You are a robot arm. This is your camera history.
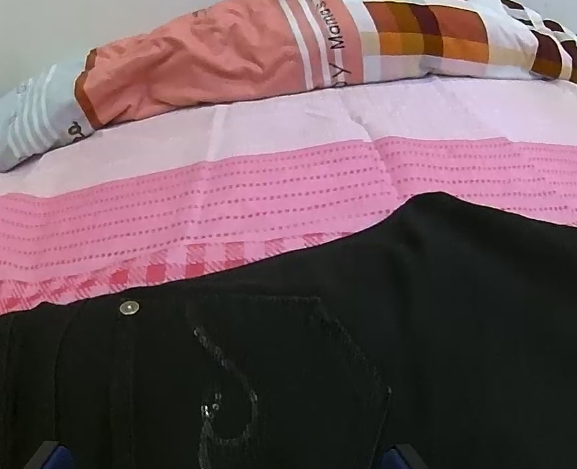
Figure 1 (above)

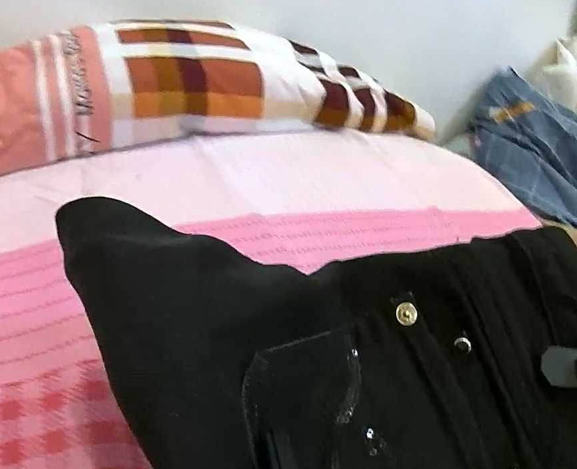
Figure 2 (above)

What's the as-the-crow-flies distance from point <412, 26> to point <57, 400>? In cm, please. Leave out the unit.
84.1

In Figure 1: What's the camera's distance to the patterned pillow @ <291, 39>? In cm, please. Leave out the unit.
45.4

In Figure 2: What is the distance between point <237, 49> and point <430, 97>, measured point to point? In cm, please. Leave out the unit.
54.2

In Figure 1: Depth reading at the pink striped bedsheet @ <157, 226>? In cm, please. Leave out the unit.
30.7

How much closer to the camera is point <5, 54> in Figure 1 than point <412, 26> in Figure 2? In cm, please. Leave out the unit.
22.1

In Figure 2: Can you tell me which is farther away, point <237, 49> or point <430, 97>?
point <430, 97>

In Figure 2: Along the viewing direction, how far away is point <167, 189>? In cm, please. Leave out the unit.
38.4

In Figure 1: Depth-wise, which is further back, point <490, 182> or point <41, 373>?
point <490, 182>

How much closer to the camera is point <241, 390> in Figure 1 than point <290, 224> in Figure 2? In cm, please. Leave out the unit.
21.3

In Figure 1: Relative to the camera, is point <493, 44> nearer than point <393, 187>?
No

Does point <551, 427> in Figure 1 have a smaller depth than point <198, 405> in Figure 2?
No

